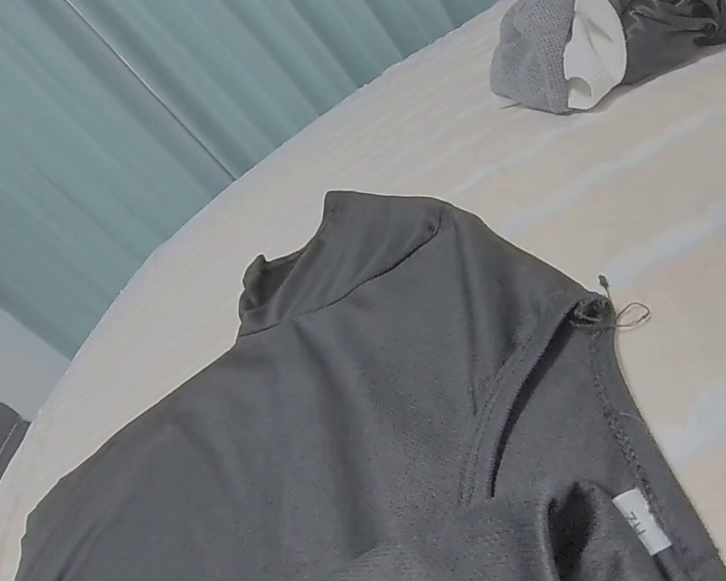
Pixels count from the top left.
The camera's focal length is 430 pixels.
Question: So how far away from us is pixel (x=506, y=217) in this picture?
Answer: 0.24 m

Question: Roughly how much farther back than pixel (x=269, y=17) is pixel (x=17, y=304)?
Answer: 0.74 m

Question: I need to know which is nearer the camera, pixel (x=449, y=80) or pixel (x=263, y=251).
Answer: Pixel (x=263, y=251)

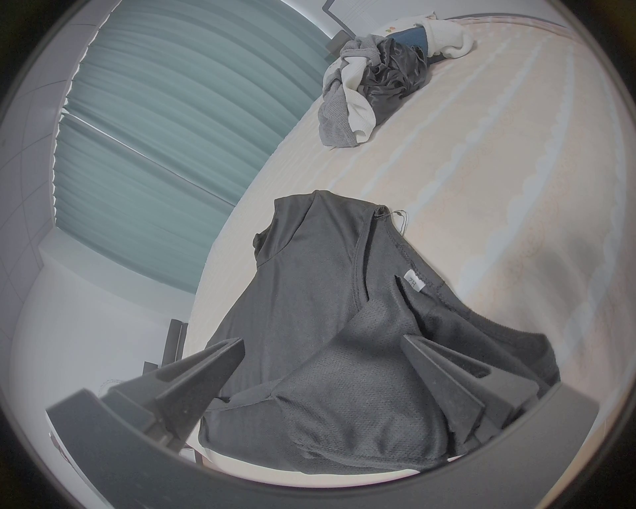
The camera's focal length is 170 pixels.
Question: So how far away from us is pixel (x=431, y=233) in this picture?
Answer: 0.12 m

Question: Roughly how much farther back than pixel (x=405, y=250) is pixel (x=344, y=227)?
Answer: 0.06 m

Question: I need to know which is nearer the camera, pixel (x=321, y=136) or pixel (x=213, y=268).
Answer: Pixel (x=321, y=136)

